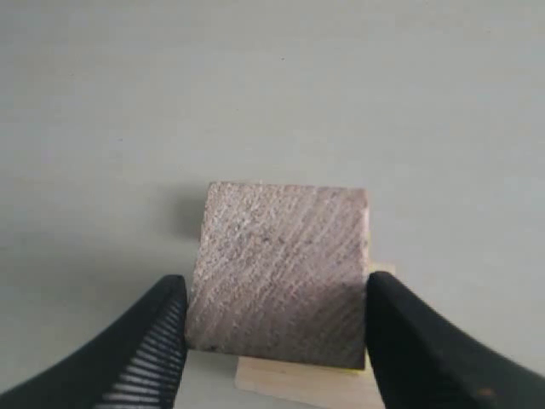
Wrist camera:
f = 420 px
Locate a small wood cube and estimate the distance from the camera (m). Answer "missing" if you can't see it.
[276, 269], 0.11 meters
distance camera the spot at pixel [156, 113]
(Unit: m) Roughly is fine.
0.44 meters.
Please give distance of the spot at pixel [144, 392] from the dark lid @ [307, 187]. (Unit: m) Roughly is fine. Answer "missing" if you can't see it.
missing
